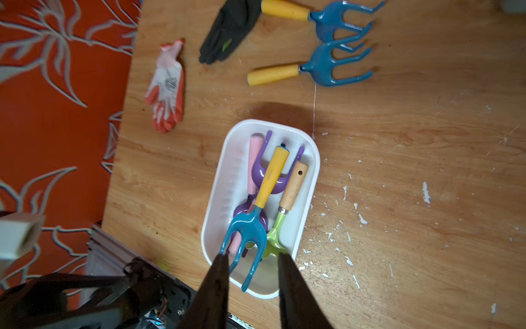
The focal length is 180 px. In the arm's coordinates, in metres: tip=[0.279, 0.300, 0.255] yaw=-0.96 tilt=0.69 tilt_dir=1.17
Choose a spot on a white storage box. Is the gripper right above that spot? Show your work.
White storage box: pixel (229, 189)
Spot straight below the gripper: (315, 208)
Gap right in the picture ≈ -0.159 m
Gap up in the picture ≈ 0.029 m
Picture right, in the arm's axes = (cos(yaw), sin(yaw)) = (cos(-0.96), sin(-0.96)) = (0.574, -0.819)
Picture up, in the arm's axes = (-sin(yaw), cos(yaw)) = (0.819, 0.574)
Move = gap right · picture right + gap up · picture up = -0.159 · (0.574, -0.819) + 0.029 · (0.819, 0.574) = (-0.068, 0.147) m
Goal = tip + move = (0.279, 0.300) + (-0.068, 0.147) = (0.211, 0.447) m
Length of the move = √((-0.068)² + 0.147²) = 0.162 m
Lined up (within 0.02 m)? 0.162 ≥ 0.02, so no
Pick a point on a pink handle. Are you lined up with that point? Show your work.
Pink handle: pixel (256, 139)
Spot straight below the gripper: (315, 208)
Gap right in the picture ≈ -0.101 m
Gap up in the picture ≈ 0.115 m
Picture right, in the arm's axes = (cos(yaw), sin(yaw)) = (cos(-0.96), sin(-0.96)) = (0.574, -0.819)
Picture up, in the arm's axes = (-sin(yaw), cos(yaw)) = (0.819, 0.574)
Move = gap right · picture right + gap up · picture up = -0.101 · (0.574, -0.819) + 0.115 · (0.819, 0.574) = (0.036, 0.149) m
Goal = tip + move = (0.279, 0.300) + (0.036, 0.149) = (0.315, 0.449) m
Length of the move = √(0.036² + 0.149²) = 0.153 m
Lined up (within 0.02 m)? 0.153 ≥ 0.02, so no
